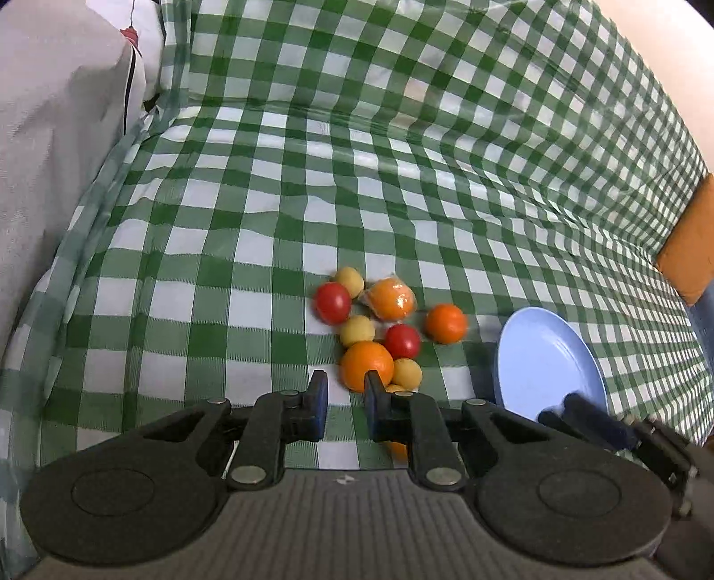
**The green-and-white checked plastic tablecloth near (401, 178) and the plain pale blue round plate near (549, 357): which of them is farther from the lens?
A: the green-and-white checked plastic tablecloth
B: the plain pale blue round plate**
A

**15 centimetres: is the point at (327, 174) farther than that from the camera?
A: Yes
B: No**
A

**When you look at this picture and think about how far things are from the camera, which would you say is nearer, the point at (111, 319) or the point at (455, 316)?
A: the point at (455, 316)
B: the point at (111, 319)**
B

